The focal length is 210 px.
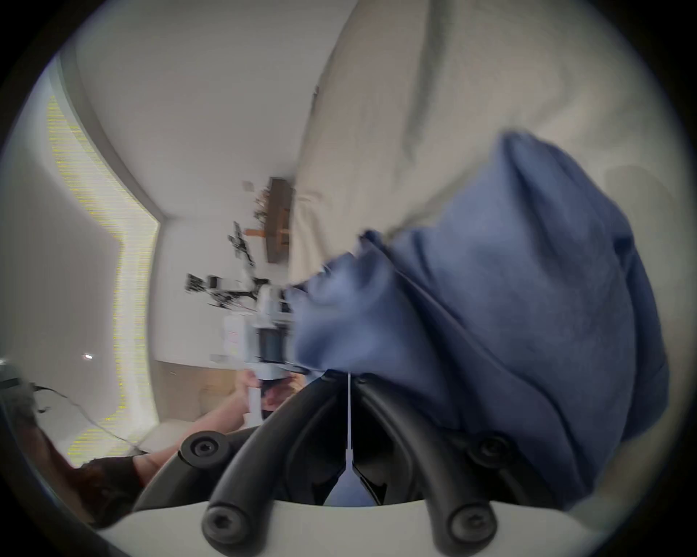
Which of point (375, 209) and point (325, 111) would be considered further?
point (325, 111)

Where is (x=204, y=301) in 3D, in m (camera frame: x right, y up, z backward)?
(-1.765, -0.273, -2.144)

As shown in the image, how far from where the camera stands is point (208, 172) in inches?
60.44

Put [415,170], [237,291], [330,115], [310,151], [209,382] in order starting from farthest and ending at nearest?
1. [209,382]
2. [237,291]
3. [310,151]
4. [330,115]
5. [415,170]

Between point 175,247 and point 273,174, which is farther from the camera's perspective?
point 175,247

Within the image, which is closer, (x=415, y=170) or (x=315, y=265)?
(x=415, y=170)

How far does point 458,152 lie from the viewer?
0.301 ft

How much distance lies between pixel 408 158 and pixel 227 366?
8.942ft

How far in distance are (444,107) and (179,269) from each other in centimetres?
301.2

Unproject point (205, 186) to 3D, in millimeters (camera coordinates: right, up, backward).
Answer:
(-1530, 997, -1728)

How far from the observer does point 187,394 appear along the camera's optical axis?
3119 mm

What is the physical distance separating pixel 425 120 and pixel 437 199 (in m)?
0.067

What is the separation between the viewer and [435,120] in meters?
0.105

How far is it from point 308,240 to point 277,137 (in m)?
1.269

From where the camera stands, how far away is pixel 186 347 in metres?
1.945

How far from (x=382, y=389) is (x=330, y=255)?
0.969 feet

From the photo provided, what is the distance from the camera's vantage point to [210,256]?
2.280m

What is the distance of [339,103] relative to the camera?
0.365 m

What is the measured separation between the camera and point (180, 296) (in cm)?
203.5

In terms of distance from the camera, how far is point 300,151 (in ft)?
4.378

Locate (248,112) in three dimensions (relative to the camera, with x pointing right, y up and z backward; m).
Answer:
(-0.683, 1.142, -1.001)

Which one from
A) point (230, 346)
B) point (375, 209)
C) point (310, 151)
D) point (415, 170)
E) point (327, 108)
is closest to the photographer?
point (415, 170)

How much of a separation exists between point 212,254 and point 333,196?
2.606 metres
